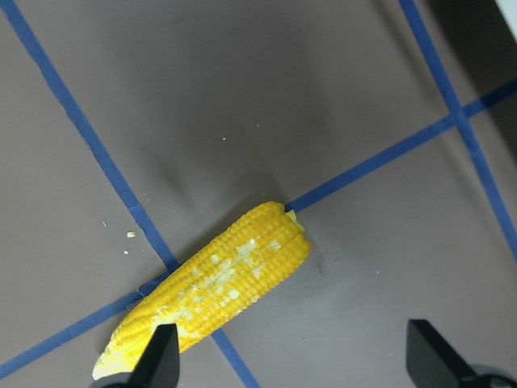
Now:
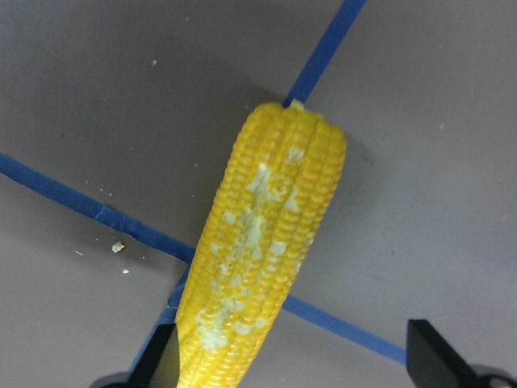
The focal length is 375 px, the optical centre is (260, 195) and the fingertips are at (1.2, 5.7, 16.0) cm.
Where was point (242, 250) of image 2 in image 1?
[211, 283]
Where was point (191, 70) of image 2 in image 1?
[243, 155]
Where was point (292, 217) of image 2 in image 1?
[252, 280]
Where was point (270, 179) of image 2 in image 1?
[252, 251]
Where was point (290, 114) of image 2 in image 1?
[285, 219]
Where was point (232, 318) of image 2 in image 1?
[180, 321]
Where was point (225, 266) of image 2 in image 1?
[196, 287]
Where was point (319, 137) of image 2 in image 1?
[294, 242]
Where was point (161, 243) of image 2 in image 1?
[159, 247]
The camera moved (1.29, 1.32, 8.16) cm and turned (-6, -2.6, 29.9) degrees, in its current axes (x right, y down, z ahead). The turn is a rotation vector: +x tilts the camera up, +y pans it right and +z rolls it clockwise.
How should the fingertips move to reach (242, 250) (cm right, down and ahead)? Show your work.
In image 1: (211, 283)
Lens distortion: small
With the camera's turn undone = (211, 283) rotated by (6, 2.6, -29.9) degrees = (268, 252)
Shift in x = 268 − 242 = 26 px
Pixels from centre = 268 − 260 = 8 px
Depth = (focal length × move right − pixels from centre × move ahead) / shift = (375 × 1.29 − 8 × 8.16) / 26 = (483.75 − 65.28) / 26 = 418.47 / 26 = 16.1 cm
Right of the camera = (x − centre x) × depth / focal length = (242 − 260) × 16.1 / 375 = -0.8 cm
Down from the camera = (y − centre y) × depth / focal length = (250 − 195) × 16.1 / 375 = 2.4 cm
From the fingertips = (right, down, depth) − fingertips = (-0.8, 2.4, 16.1) − (1.2, 5.7, 16.0) = (-2.0, -3.3, 0.1) cm
Is that point where the fingertips would close? no
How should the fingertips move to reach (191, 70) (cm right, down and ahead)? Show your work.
In image 1: (243, 155)
Lens distortion: small
With the camera's turn undone = (243, 155) rotated by (6, 2.6, -29.9) degrees = (231, 126)
Shift in y = 126 − 70 = 56 px
Pixels from centre = 126 − 195 = -69 px
Depth = (focal length × move down − pixels from centre × move ahead) / shift = (375 × 1.32 − (-69) × 8.16) / 56 = (495 − (-563.04)) / 56 = 1058.04 / 56 = 18.9 cm
Right of the camera = (x − centre x) × depth / focal length = (191 − 260) × 18.9 / 375 = -3.5 cm
Down from the camera = (y − centre y) × depth / focal length = (70 − 195) × 18.9 / 375 = -6.3 cm
From the fingertips = (right, down, depth) − fingertips = (-3.5, -6.3, 18.9) − (1.2, 5.7, 16.0) = (-4.7, -12.0, 2.9) cm
Is that point where the fingertips would close? no
